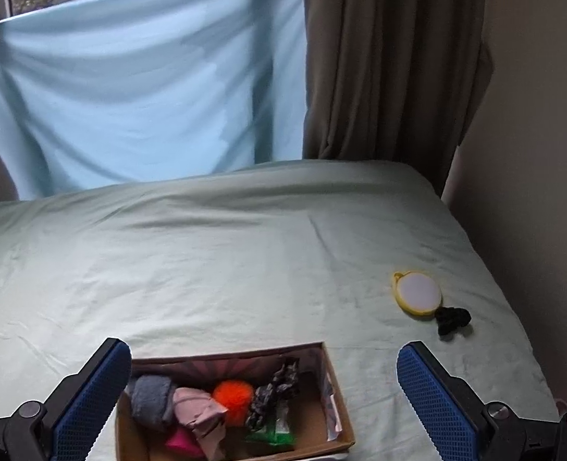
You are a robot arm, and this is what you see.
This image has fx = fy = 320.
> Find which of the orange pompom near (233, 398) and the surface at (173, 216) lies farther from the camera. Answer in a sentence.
The surface at (173, 216) sits farther back.
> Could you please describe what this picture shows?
A gripper's two fingers reach in over a pale sheet-covered surface with an open cardboard box of assorted soft items, a round yellow-rimmed object and a small black item, with curtains behind.
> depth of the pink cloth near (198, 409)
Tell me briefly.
375mm.
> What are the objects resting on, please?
They are on a flat surface covered with a pale, slightly wrinkled sheet.
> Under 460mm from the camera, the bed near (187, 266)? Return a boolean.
False
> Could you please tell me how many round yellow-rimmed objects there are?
Just one.
